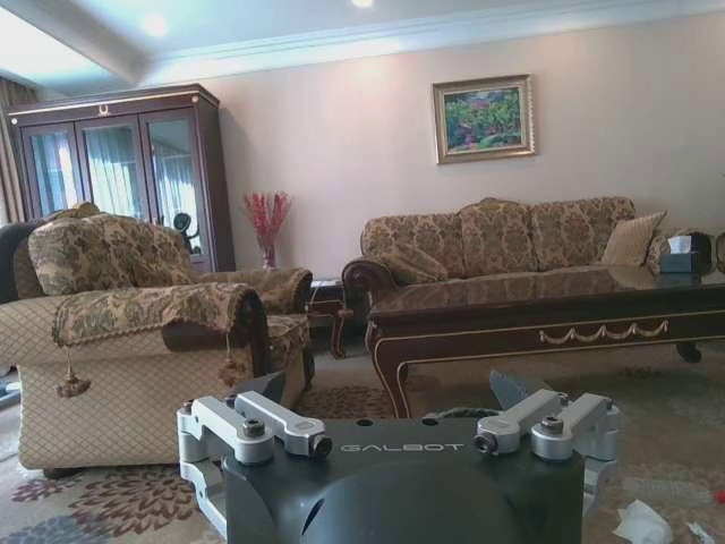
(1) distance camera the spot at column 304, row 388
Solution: 89.9 in
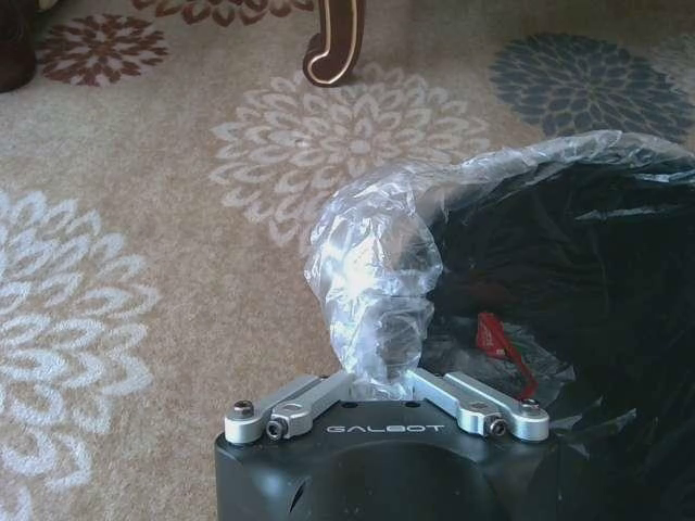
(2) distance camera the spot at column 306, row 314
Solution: 19.9 in
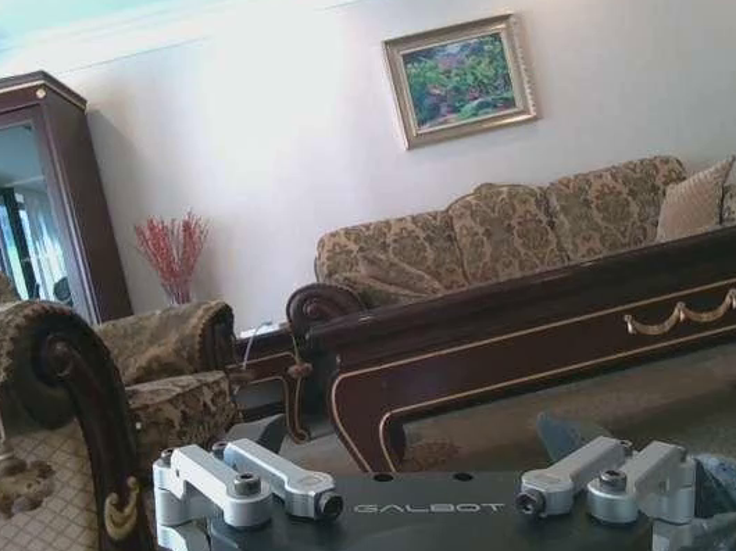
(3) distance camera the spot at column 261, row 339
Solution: 91.6 in
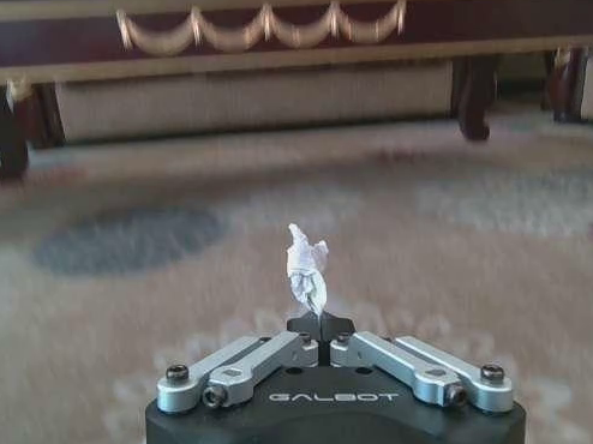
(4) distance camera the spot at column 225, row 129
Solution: 76.3 in
